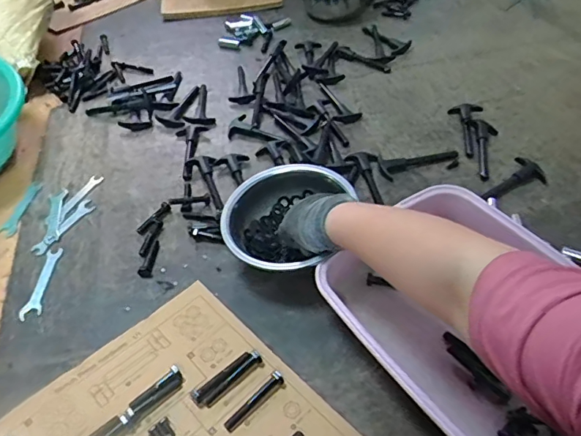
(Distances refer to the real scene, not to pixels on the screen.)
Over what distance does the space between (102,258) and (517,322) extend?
1.772 ft

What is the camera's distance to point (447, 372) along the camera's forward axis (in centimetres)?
52.5

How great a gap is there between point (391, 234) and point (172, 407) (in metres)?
0.29

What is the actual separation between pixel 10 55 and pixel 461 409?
97.2 cm

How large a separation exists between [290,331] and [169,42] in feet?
2.73

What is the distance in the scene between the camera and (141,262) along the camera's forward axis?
0.66 metres

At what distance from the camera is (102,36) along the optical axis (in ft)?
3.75

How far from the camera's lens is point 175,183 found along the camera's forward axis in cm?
77.5

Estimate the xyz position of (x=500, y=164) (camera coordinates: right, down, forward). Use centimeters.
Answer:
(33.3, -8.5, 76.8)

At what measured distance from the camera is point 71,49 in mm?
1085

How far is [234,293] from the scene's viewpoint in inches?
24.35

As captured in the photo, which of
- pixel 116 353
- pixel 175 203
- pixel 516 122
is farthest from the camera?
pixel 516 122

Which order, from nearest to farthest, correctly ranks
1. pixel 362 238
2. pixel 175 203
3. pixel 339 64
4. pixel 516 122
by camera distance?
1. pixel 362 238
2. pixel 175 203
3. pixel 516 122
4. pixel 339 64

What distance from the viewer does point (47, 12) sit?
1.02 m

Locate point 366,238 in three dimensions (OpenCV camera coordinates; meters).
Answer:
(0.073, 0.020, 0.464)

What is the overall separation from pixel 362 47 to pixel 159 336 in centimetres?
76.7

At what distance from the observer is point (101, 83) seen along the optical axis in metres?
0.99

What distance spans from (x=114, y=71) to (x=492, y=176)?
779mm

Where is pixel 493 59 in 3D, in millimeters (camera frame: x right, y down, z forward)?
(432, -337, 1028)

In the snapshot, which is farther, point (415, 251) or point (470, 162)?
point (470, 162)

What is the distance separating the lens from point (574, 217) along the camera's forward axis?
0.68 metres

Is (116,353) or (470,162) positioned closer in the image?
(116,353)

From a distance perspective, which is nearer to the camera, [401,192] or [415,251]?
[415,251]
